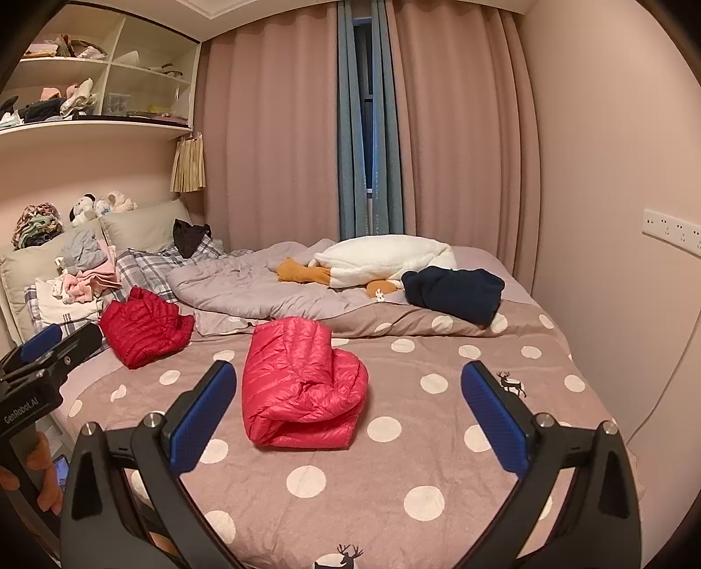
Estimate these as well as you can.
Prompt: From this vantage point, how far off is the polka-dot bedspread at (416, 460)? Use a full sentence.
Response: From the viewpoint of this photo, the polka-dot bedspread at (416, 460) is 15.9 in away.

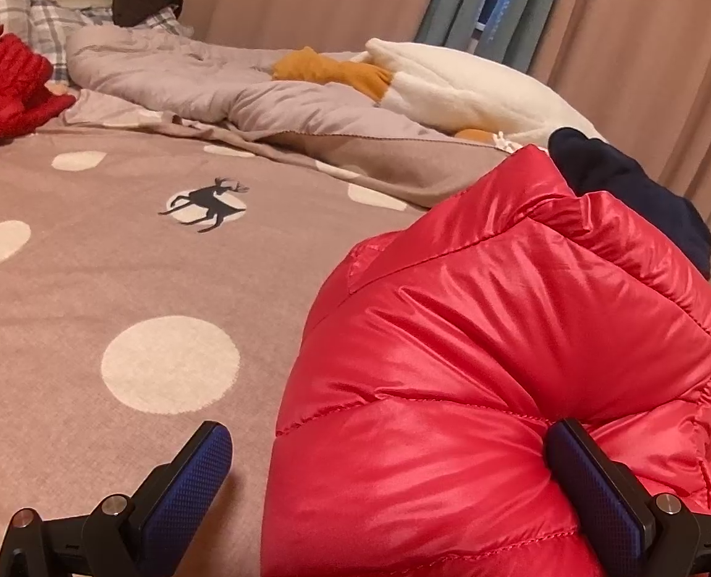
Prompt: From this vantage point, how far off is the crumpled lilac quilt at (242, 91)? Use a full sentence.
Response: From the viewpoint of this photo, the crumpled lilac quilt at (242, 91) is 19.3 in away.

